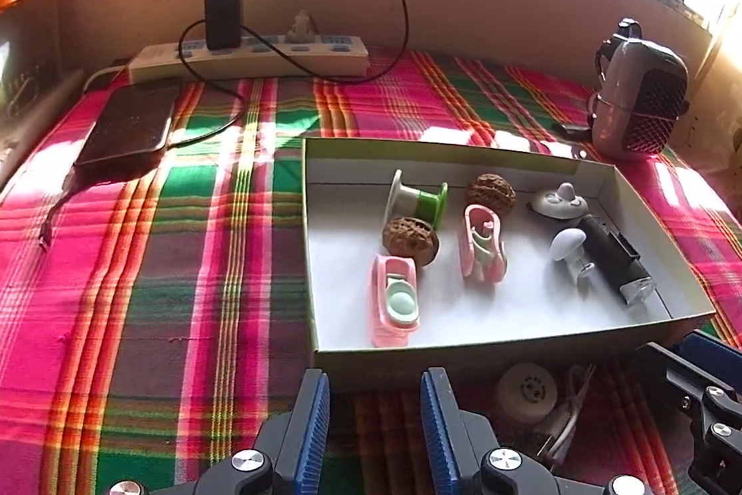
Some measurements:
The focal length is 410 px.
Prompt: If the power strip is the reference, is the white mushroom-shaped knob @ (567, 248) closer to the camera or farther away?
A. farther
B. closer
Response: B. closer

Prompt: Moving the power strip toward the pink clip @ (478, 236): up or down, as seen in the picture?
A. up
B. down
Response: B. down

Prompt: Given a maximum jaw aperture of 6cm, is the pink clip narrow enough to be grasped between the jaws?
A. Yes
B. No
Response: A. Yes

